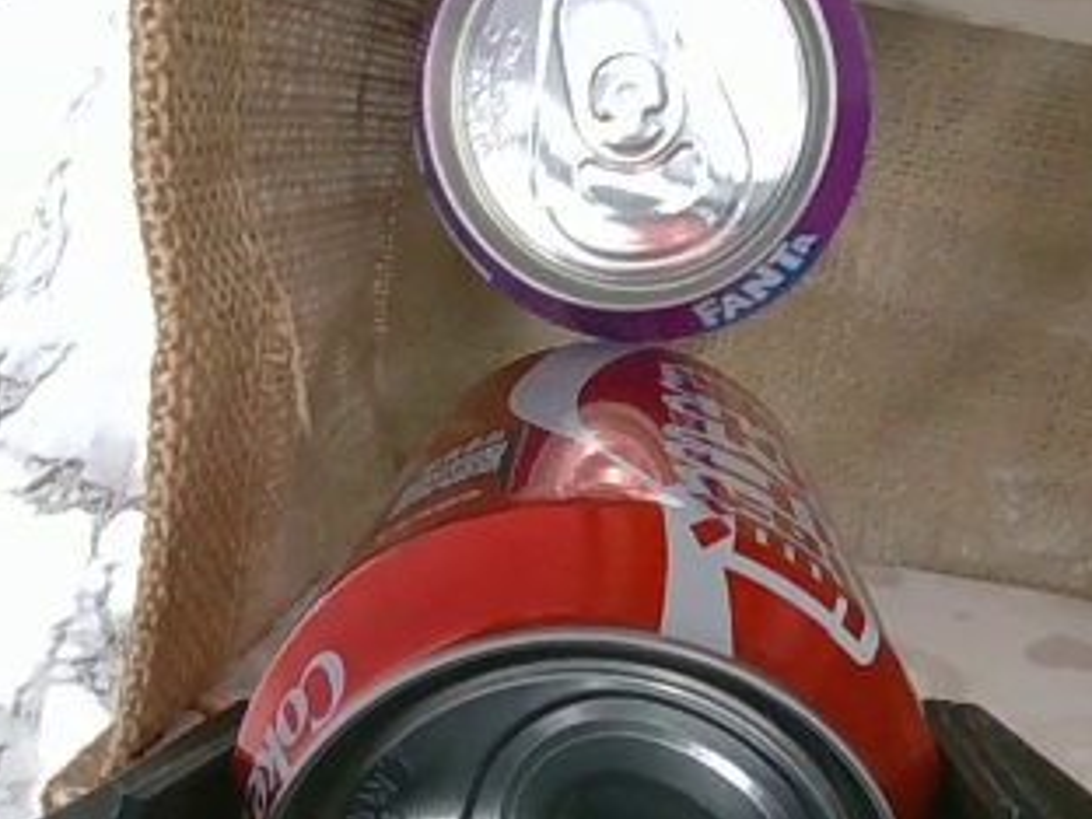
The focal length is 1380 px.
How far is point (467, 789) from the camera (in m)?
0.109
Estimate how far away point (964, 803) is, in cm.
11.4
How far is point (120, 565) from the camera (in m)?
0.329
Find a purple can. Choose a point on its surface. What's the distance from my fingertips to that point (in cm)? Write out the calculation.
Where the fingertips would meet: pixel (600, 731), depth ≈ 14.9 cm
Purple can: pixel (642, 61), depth ≈ 14.7 cm
Ahead = object depth − fingertip depth = 14.7 − 14.9 = -0.2 cm
Right of the fingertips ≈ 0.4 cm
Down from the fingertips ≈ -7.2 cm
Straight-line distance = √(ahead² + right² + down²) = √((-0.2)² + 0.4² + (-7.2)²) = 7.2 cm
